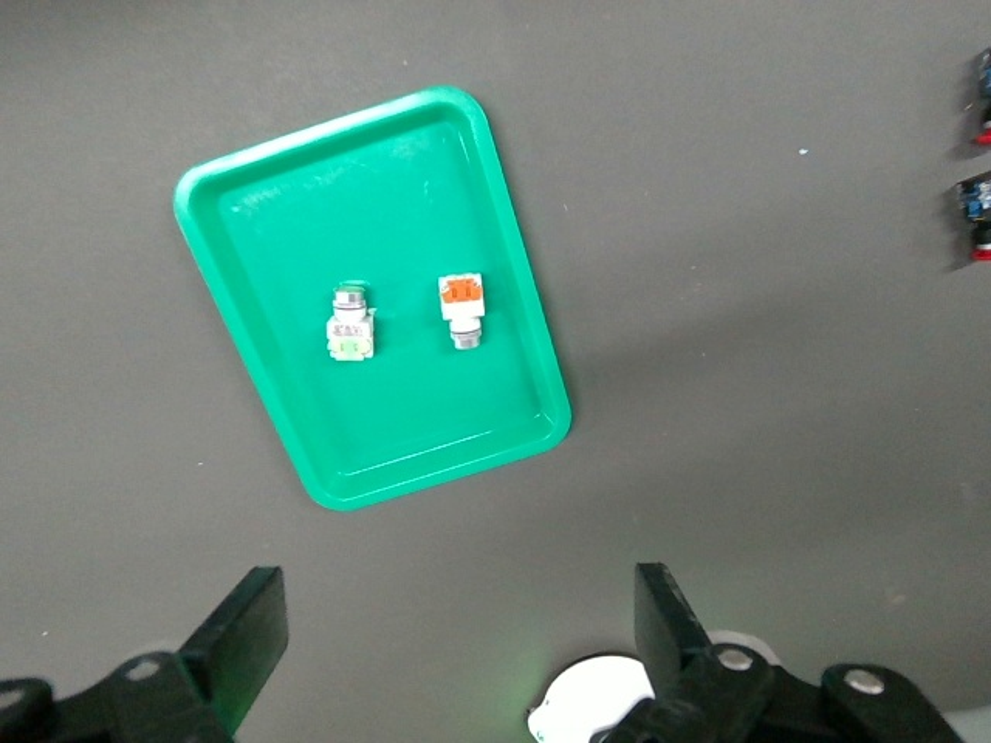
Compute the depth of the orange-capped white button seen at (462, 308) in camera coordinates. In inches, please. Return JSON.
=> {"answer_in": 20.7}
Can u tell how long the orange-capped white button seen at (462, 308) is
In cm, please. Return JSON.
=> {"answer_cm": 6.8}
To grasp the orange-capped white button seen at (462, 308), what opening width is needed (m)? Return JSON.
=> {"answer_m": 0.037}
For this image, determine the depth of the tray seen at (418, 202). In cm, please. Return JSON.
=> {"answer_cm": 52.1}
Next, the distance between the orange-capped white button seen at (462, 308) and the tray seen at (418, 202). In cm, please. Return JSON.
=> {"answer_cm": 10.0}
